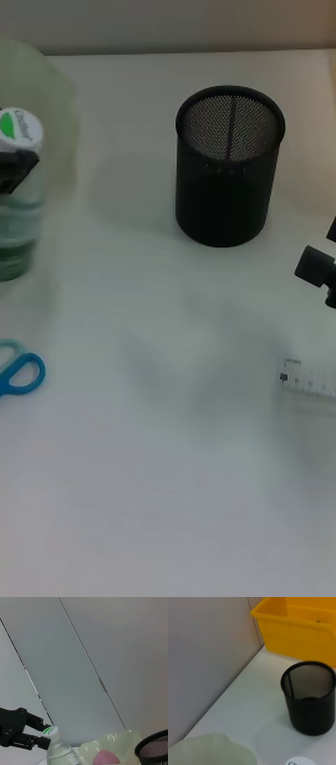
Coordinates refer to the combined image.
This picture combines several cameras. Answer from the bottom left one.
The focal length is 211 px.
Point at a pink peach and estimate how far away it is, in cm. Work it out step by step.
Position in the image: (105, 758)
Opposite edges: (94, 757), (117, 757)
Size in the image = 117 - 94 = 23 px
Actual size: about 5.3 cm
Depth = focal length * actual size / size in the image = 211 * 5.3 / 23 = 48.6 cm
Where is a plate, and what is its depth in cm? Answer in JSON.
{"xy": [119, 742], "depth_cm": 57.3}
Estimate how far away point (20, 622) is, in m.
0.85
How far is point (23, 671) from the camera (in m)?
0.96
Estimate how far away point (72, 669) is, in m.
0.71
